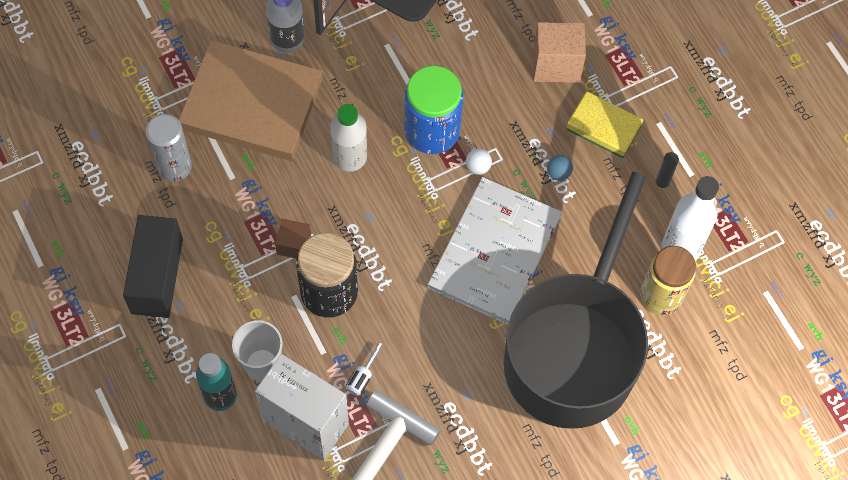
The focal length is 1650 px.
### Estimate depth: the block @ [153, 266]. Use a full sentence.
The block @ [153, 266] sits 2.39 m from the camera.

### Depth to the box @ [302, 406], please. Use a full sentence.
The range from the camera to the box @ [302, 406] is 2.24 m.

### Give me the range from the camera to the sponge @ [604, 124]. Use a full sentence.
Along the camera's viewing axis, the sponge @ [604, 124] is 2.55 m out.

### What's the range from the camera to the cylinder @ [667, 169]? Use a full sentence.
The distance from the camera to the cylinder @ [667, 169] is 2.48 m.

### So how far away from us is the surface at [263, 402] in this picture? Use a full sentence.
The surface at [263, 402] sits 2.28 m from the camera.

